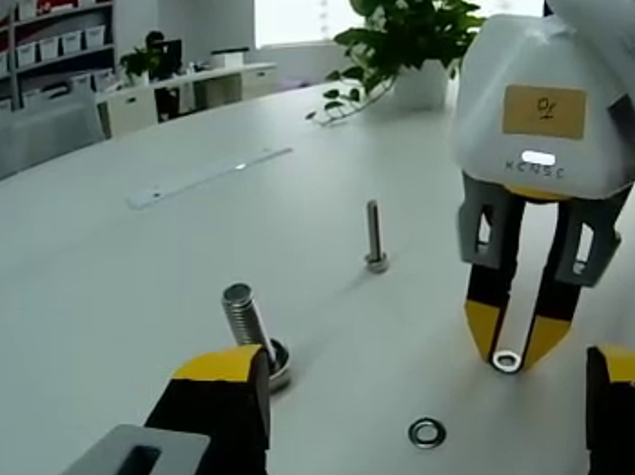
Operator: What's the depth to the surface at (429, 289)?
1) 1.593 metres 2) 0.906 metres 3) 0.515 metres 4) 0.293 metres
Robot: 4)
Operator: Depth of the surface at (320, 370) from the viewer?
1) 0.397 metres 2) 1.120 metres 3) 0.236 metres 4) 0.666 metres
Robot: 3)
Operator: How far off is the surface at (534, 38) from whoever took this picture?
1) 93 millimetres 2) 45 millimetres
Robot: 1)
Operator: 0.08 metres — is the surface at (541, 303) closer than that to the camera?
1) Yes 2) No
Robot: 2)
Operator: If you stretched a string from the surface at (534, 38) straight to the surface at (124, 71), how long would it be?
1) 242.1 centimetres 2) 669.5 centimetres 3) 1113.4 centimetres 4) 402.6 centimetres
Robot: 4)
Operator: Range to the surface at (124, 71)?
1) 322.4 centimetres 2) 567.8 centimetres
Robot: 1)
